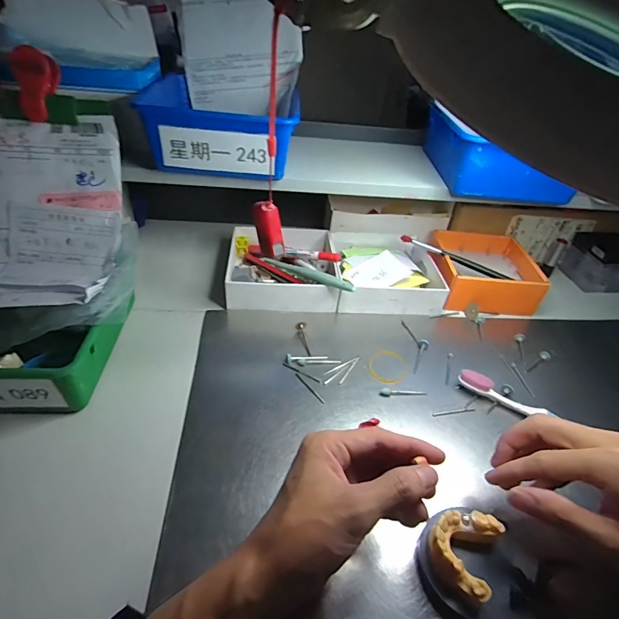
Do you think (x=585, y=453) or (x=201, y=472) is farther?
(x=201, y=472)

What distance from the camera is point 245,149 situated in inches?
15.46

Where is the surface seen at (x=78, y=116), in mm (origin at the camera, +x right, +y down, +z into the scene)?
(-218, -182, 371)

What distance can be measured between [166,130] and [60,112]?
0.325ft

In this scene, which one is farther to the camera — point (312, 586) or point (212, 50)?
point (212, 50)

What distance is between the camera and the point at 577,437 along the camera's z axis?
0.257m

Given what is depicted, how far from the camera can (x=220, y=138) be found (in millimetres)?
386

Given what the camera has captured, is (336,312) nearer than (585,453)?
No

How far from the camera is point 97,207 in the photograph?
0.385m

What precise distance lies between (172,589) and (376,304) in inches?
12.99

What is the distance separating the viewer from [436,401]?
381 mm

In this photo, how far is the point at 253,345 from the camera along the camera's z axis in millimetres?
431

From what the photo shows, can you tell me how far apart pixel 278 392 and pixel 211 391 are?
0.208 ft

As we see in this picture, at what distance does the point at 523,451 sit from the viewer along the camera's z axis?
28.2cm

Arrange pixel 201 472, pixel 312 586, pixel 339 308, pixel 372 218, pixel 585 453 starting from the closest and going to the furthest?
pixel 312 586, pixel 585 453, pixel 201 472, pixel 339 308, pixel 372 218

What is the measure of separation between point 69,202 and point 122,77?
0.482 ft

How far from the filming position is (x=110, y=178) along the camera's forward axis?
384 mm

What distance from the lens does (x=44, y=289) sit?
0.354 m

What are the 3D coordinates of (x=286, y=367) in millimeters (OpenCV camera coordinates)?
(-23, 59, 399)

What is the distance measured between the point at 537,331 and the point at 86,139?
534 millimetres

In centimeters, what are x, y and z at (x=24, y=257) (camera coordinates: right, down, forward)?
(-28.2, -5.2, 38.8)

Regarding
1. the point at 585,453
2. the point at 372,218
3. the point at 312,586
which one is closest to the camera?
the point at 312,586

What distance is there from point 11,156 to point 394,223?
0.443 m
